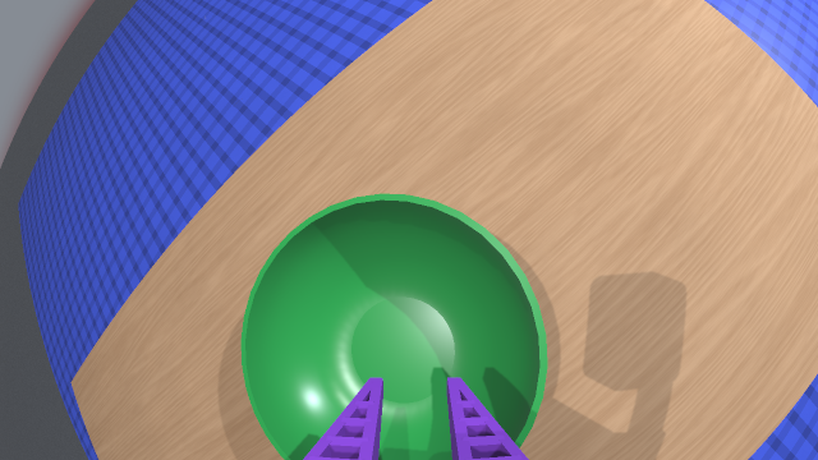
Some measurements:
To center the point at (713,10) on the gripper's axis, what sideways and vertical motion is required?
right by 20.9 cm, up by 18.4 cm
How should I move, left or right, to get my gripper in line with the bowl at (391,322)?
left
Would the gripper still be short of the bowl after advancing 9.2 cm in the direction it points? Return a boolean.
false
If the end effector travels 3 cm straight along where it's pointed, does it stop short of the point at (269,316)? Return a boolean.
true
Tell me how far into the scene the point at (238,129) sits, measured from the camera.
26.7 cm
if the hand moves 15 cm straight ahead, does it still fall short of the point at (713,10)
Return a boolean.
false
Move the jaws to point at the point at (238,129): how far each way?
left by 13.3 cm, up by 8.5 cm
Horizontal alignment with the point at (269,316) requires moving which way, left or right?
left
